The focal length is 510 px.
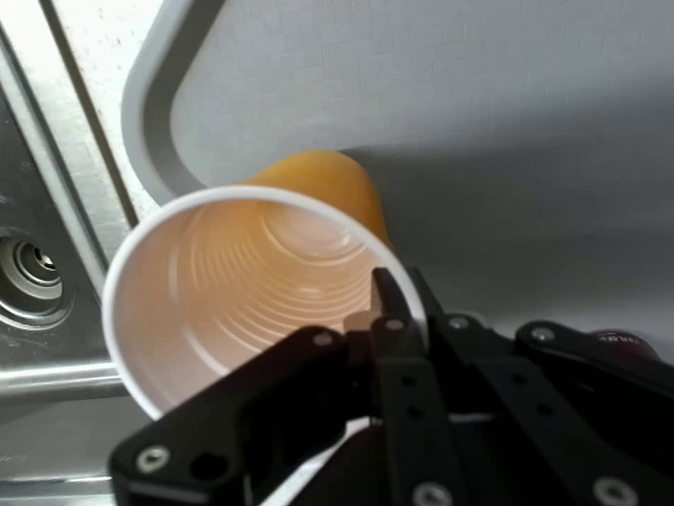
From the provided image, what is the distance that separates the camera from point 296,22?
0.772 ft

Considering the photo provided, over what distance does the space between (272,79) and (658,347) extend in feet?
0.84

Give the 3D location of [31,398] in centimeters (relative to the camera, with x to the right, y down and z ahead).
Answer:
(-31.0, 14.8, 50.4)

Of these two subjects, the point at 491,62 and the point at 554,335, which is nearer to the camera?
the point at 554,335

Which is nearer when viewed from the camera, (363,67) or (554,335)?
(554,335)

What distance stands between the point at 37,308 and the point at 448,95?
0.47 metres

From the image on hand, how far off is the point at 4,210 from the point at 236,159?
0.31 m

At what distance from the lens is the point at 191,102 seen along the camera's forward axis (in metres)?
0.26

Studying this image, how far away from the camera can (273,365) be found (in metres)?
0.11

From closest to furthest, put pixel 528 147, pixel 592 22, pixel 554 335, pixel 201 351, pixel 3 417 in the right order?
pixel 554 335, pixel 201 351, pixel 592 22, pixel 528 147, pixel 3 417

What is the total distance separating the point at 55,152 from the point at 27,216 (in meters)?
0.21

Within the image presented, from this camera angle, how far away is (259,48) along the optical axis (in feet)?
0.79

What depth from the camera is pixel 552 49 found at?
233 millimetres

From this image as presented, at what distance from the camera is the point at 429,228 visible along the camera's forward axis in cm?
27.7

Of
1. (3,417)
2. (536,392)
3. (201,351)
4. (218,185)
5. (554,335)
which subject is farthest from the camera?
(3,417)

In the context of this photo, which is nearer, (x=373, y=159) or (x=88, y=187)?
(x=373, y=159)

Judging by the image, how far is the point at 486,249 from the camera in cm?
28.0

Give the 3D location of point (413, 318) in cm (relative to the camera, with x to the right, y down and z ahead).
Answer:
(2.0, 1.7, 13.5)

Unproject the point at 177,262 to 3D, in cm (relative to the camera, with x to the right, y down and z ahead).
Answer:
(-5.8, 0.3, 18.3)

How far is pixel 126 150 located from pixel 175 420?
198 mm

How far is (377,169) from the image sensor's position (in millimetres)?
264

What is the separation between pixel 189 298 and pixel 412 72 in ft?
0.48

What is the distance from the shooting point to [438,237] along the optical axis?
0.28m
